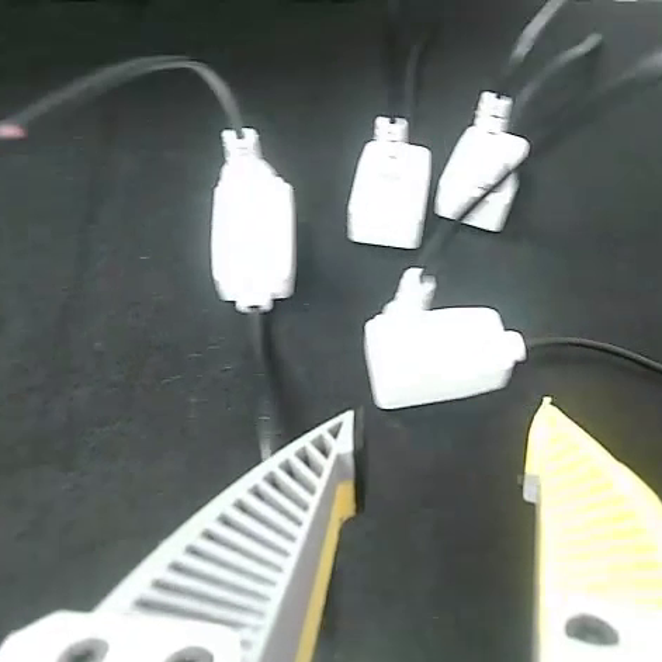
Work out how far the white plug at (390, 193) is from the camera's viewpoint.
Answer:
0.258 m.
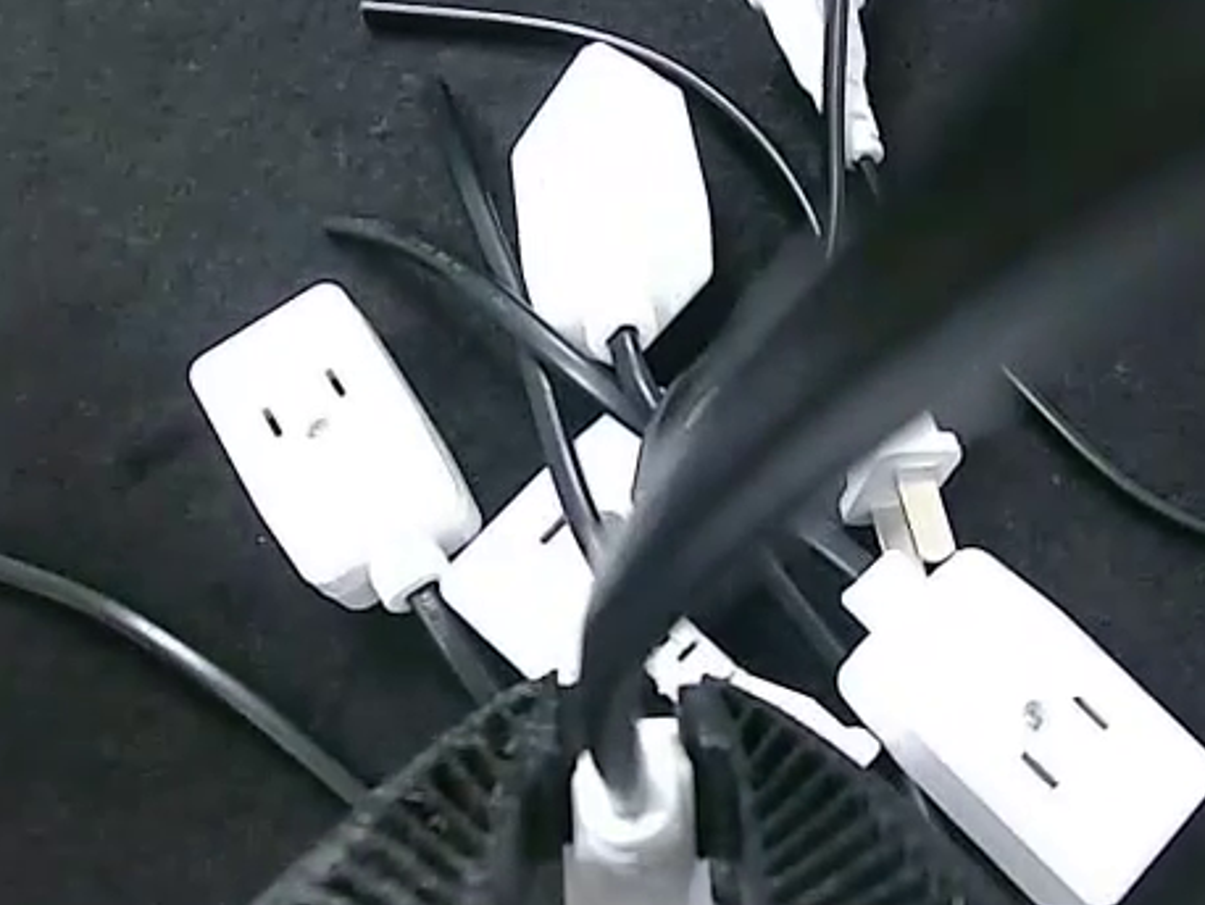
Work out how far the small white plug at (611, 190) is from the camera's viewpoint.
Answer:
0.190 m.
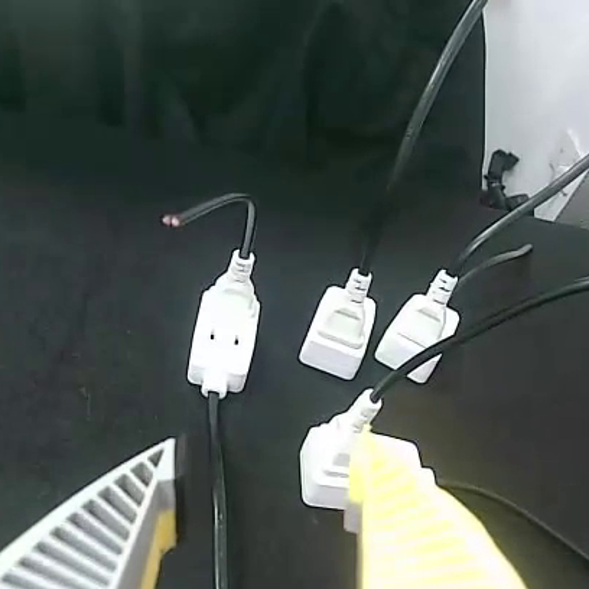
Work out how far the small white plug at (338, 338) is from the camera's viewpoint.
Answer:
0.311 m.
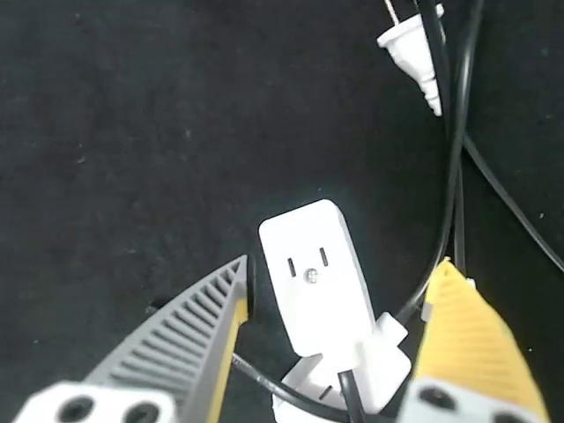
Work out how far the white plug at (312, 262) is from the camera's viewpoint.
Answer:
0.135 m.
